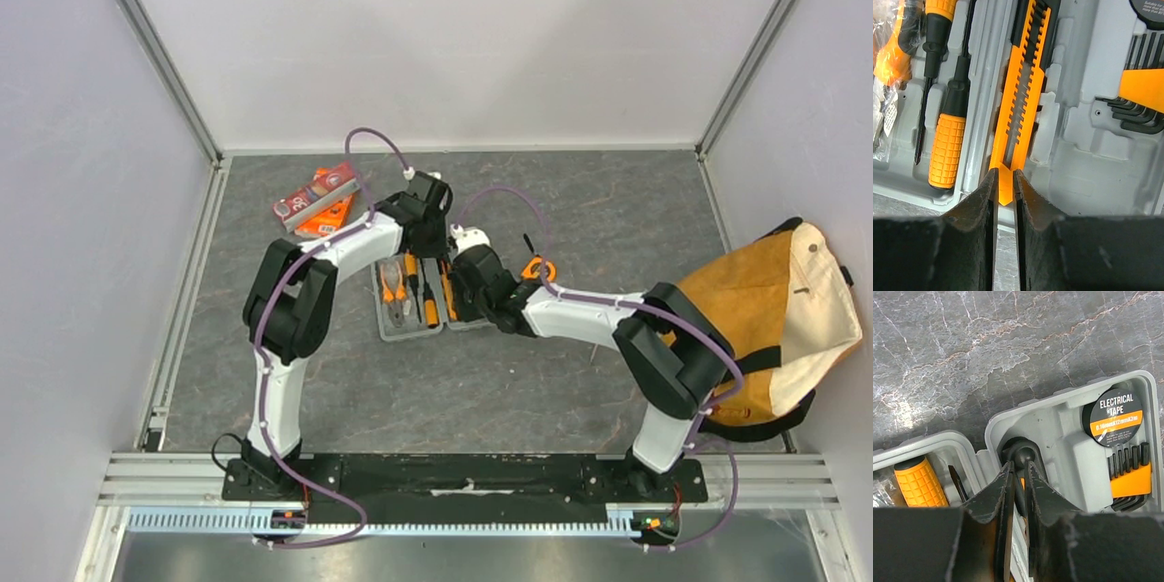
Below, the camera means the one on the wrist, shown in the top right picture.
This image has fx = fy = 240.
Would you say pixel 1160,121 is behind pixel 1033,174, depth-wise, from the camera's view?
no
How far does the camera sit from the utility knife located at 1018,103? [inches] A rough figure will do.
Roughly 6 inches from the viewpoint.
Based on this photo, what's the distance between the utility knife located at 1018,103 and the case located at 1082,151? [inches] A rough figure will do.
roughly 2 inches
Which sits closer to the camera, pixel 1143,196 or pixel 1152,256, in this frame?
The nearer one is pixel 1152,256.
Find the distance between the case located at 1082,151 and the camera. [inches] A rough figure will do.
The case located at 1082,151 sits about 7 inches away.
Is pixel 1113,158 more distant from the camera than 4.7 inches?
yes
